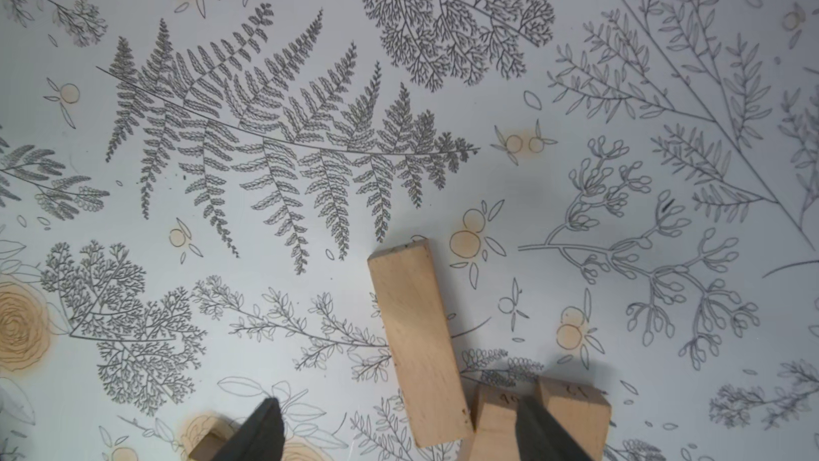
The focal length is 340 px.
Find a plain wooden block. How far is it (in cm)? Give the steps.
Location: (401, 266)
Edge pixels: (396, 247), (443, 442)
Apparent size = √((443 − 396)² + (442 − 247)²) = 201 px
Real size ≈ 7.8 cm
Depth = focal length × real size ÷ apparent size = 340 × 7.8 ÷ 201 = 13.2 cm
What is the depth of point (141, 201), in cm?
15.1
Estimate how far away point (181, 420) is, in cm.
15.8
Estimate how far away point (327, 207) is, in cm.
14.8
